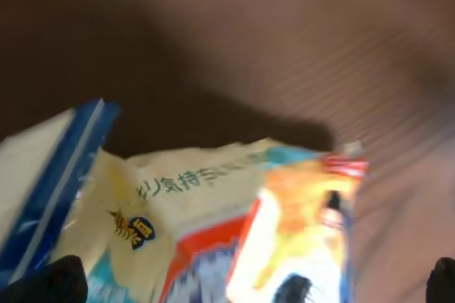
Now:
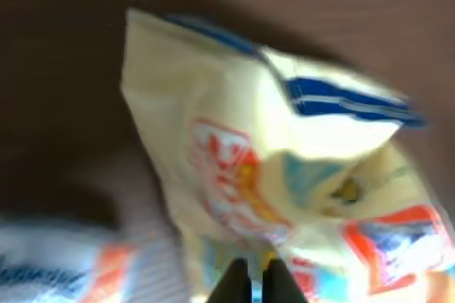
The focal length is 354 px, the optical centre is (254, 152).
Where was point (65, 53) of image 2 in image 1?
[20, 84]
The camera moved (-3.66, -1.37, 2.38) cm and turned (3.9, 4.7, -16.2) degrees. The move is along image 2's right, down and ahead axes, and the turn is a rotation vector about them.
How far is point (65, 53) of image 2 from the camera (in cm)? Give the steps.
Same point in image 1: (20, 84)
Lens distortion: small
Without the rotation = (20, 84) rotated by (-3.9, -4.7, 16.2) degrees = (8, 36)
Disparity in x = 8 - 65 = -57 px
Pixels from centre = 8 - 254 = -246 px
Depth = (focal length * move right - pixels from centre * move ahead) / disparity = (354 * (-3.66) - (-246) * 2.38) / (-57) = (-1295.64 - (-585.48)) / (-57) = -710.16 / (-57) = 12.5 cm
